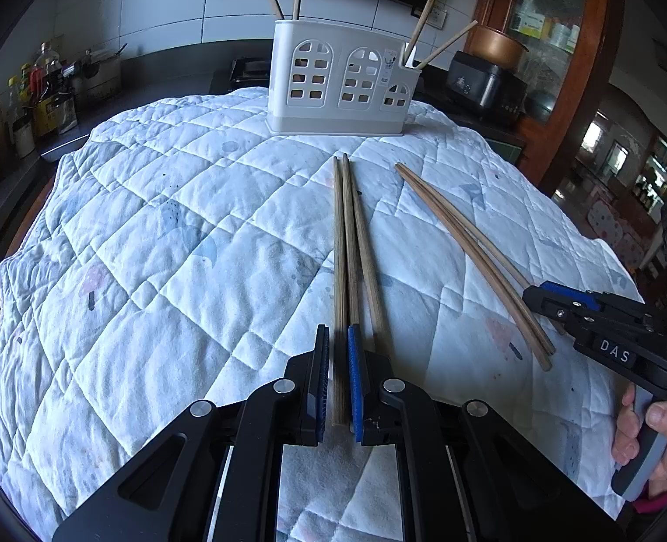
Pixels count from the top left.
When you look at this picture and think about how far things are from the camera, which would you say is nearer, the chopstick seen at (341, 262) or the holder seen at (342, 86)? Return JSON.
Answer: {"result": "chopstick"}
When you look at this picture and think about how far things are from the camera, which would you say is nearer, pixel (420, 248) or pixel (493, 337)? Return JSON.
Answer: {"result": "pixel (493, 337)"}
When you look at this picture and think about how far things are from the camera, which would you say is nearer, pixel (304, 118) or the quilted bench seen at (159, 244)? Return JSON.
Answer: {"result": "quilted bench seen at (159, 244)"}
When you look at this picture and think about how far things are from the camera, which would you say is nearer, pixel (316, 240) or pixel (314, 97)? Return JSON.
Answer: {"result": "pixel (316, 240)"}
